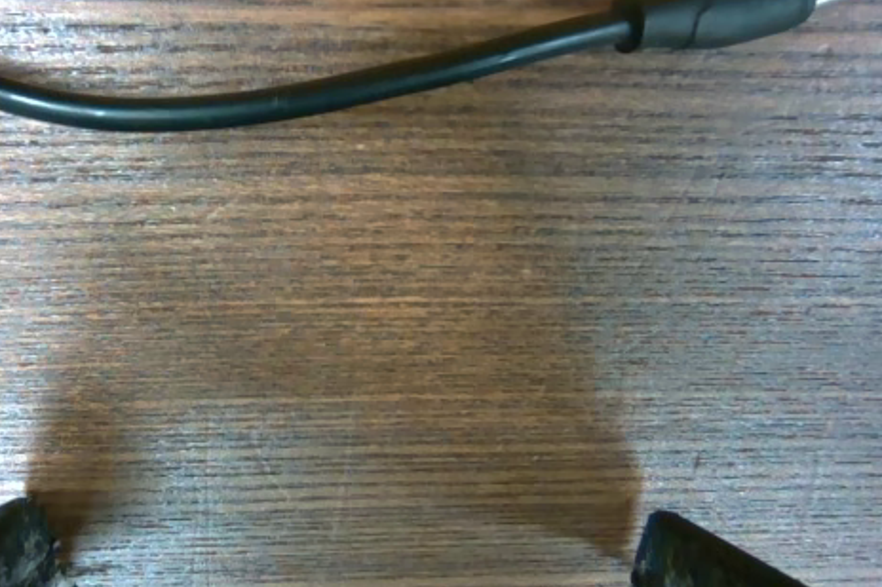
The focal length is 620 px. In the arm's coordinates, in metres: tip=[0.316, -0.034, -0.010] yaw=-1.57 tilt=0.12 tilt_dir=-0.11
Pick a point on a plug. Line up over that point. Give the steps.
Plug: pixel (700, 12)
Spot straight below the gripper: (346, 521)
Error right in the picture ≈ 0.039 m
Error up in the picture ≈ 0.073 m
Picture right, in the arm's axes = (cos(yaw), sin(yaw)) = (cos(-1.57), sin(-1.57)) = (0.001, -1.000)
Picture up, in the arm's axes = (-sin(yaw), cos(yaw)) = (1.000, 0.001)
Move = error right * picture right + error up * picture up = 0.039 * (0.001, -1.000) + 0.073 * (1.000, 0.001) = (0.073, -0.039) m
Target = tip + move = (0.316, -0.034) + (0.073, -0.039) = (0.389, -0.073) m
Distance to move = sqrt(0.073^2 + (-0.039)^2) = 0.083 m
Lined up already (within 0.02 m)? 0.083 >= 0.02, so no
